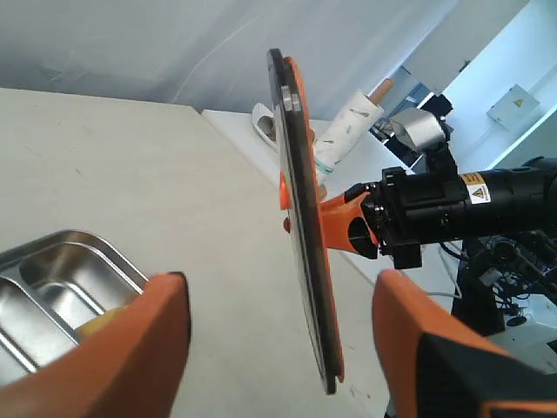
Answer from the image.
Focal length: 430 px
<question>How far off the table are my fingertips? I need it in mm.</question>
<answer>301</answer>
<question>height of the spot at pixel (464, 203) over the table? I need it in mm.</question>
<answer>317</answer>
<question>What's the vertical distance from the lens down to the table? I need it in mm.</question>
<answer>368</answer>
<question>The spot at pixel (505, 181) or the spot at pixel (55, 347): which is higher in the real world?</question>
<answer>spot at pixel (505, 181)</answer>
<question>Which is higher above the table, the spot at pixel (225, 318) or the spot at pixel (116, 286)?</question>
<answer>spot at pixel (116, 286)</answer>
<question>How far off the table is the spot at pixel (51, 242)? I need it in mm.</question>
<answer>57</answer>
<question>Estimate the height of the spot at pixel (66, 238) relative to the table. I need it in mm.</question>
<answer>58</answer>
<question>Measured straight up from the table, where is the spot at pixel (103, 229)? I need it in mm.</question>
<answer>0</answer>
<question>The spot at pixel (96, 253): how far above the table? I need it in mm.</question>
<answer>52</answer>
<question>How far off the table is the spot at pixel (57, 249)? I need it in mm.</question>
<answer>49</answer>
